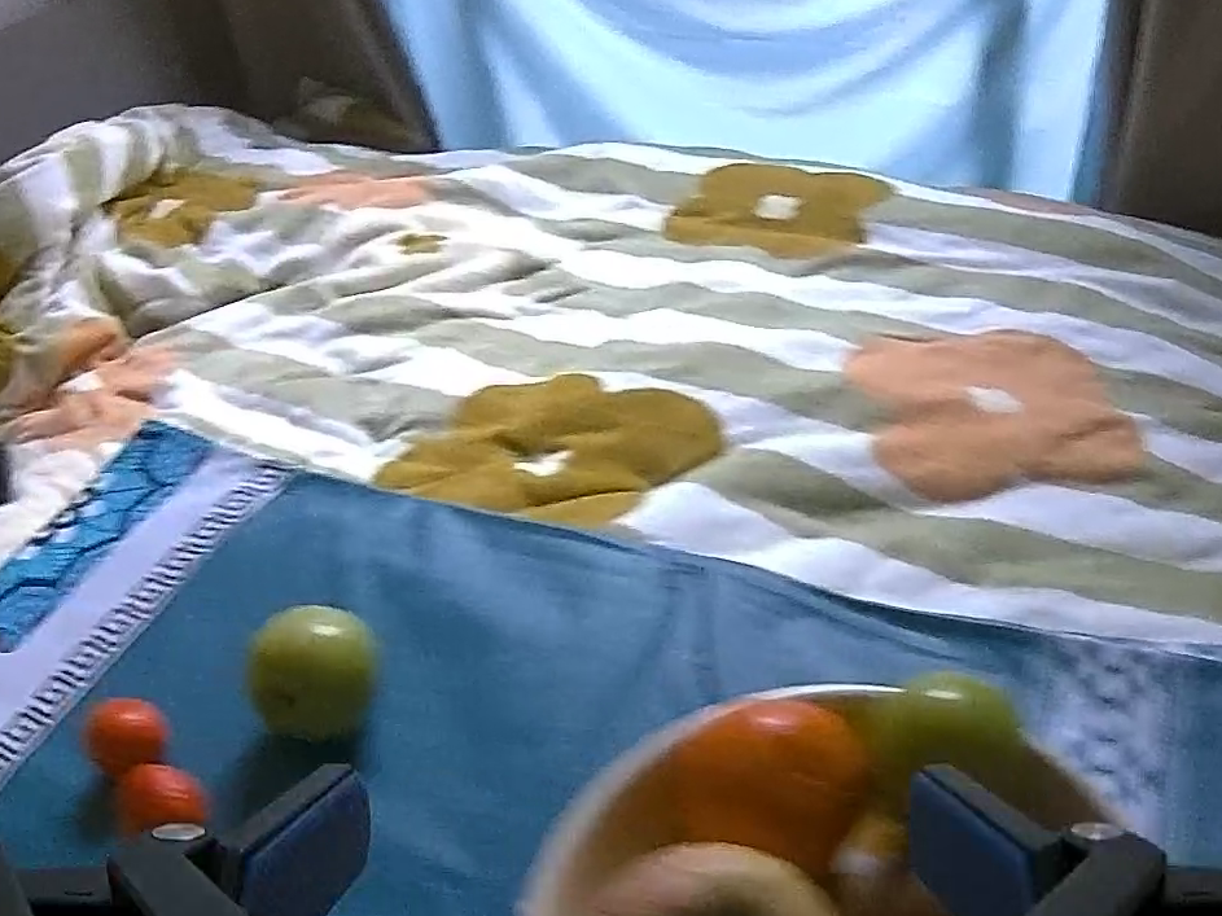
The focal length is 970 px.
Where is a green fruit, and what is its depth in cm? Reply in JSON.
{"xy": [949, 719], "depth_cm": 28.2}
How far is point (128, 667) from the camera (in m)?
0.408
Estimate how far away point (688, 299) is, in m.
1.012
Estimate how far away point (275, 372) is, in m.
0.996
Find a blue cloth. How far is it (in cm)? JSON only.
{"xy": [515, 648], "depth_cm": 40.5}
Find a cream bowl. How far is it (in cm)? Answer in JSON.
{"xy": [547, 881], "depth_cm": 28.3}
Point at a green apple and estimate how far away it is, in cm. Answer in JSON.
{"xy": [310, 667], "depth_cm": 34.7}
